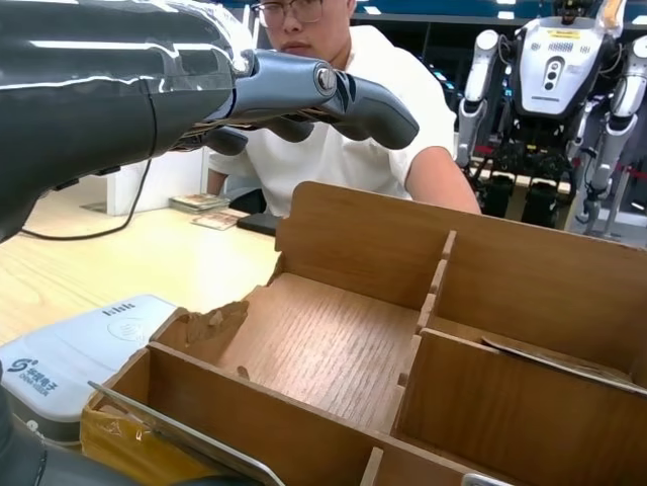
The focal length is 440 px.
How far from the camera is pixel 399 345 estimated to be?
23.4 cm

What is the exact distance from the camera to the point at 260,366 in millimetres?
219

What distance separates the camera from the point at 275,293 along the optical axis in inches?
10.29

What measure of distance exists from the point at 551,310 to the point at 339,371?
11.4 cm

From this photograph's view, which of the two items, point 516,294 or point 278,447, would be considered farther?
point 516,294

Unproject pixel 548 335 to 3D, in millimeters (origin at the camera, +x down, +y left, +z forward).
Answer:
(49, -118, 237)

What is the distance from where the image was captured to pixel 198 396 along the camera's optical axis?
165 mm

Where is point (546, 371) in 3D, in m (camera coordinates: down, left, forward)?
(0.046, -0.080, 0.162)

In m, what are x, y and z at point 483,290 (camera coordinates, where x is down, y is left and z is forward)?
(0.026, -0.086, 0.242)

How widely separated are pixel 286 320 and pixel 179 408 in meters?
0.087

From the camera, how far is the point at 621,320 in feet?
0.725

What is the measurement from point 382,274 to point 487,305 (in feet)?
0.193

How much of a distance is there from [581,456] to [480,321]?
0.090 m

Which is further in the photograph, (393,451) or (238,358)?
(238,358)

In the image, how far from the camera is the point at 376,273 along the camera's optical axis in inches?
10.20

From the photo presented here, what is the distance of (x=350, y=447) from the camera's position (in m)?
0.144

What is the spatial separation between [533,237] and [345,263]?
101mm

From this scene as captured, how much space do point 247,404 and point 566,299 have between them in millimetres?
170

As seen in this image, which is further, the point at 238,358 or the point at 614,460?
the point at 238,358

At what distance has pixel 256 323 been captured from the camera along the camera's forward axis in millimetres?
242

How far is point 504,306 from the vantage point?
0.788ft
